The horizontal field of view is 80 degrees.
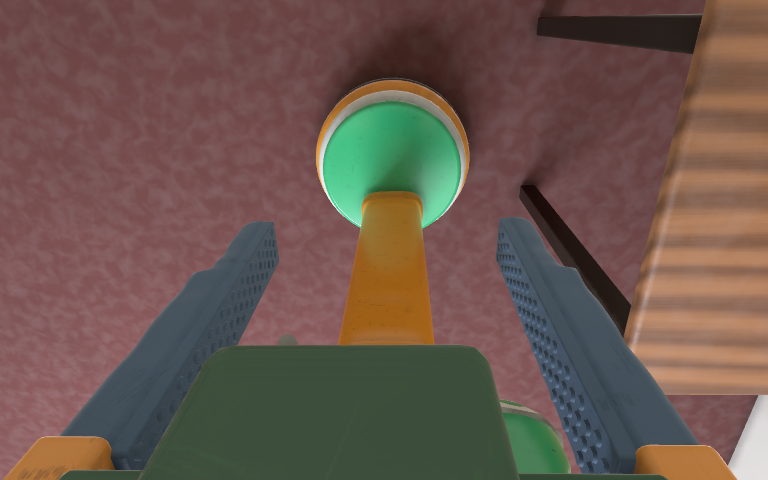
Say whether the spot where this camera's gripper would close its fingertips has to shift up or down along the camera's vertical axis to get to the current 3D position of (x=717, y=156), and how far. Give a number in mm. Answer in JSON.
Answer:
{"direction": "up", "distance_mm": 97}

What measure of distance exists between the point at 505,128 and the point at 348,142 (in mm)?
470

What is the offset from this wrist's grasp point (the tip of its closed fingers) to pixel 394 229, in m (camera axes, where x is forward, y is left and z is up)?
(0.805, -0.022, 0.022)

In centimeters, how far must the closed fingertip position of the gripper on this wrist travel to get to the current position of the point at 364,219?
88.9

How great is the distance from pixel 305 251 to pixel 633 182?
3.356 ft

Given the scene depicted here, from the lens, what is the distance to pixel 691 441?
7.5 cm

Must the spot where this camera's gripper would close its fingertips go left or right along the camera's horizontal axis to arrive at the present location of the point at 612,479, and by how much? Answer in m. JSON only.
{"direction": "right", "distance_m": 0.028}

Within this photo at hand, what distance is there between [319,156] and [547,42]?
66.6 cm

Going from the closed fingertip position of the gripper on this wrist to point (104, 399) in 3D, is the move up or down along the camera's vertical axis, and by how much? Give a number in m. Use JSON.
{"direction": "down", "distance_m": 0.031}

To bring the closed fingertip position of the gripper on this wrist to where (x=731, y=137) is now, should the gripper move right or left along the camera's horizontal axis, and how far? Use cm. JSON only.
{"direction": "right", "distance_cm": 39.4}

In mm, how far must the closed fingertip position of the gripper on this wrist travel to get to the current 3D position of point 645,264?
561

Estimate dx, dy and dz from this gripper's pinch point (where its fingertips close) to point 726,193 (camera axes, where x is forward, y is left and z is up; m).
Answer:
(0.379, -0.410, 0.056)

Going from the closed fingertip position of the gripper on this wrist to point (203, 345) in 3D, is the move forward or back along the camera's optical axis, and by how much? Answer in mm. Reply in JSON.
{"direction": "back", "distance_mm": 62}

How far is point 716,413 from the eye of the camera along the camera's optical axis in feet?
5.67

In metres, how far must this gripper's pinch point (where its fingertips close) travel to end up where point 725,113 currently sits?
0.53

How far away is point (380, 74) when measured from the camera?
4.068 feet

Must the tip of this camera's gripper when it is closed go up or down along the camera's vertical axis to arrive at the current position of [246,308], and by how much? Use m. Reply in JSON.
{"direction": "down", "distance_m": 0.020}

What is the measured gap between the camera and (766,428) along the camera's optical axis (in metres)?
1.65

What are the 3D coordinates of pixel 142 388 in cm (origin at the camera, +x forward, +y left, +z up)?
(9.0, 4.7, -2.9)

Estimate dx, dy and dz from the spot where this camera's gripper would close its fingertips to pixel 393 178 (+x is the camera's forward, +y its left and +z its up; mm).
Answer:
(989, -23, 156)
